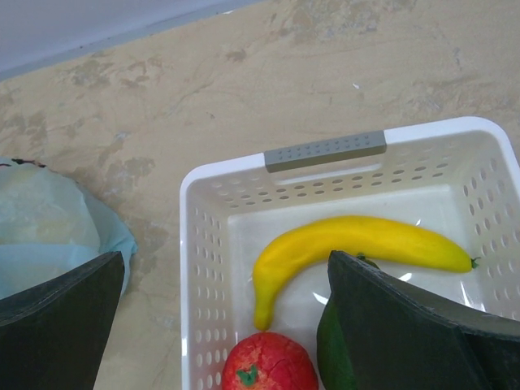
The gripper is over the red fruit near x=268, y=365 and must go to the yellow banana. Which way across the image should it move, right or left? right
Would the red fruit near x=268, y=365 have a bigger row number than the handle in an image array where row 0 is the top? yes
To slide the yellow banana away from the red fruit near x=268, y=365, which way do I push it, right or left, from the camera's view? right
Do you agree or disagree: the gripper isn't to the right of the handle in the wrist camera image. agree
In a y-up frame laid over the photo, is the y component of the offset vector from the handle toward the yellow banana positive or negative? negative
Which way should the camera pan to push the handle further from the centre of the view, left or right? left
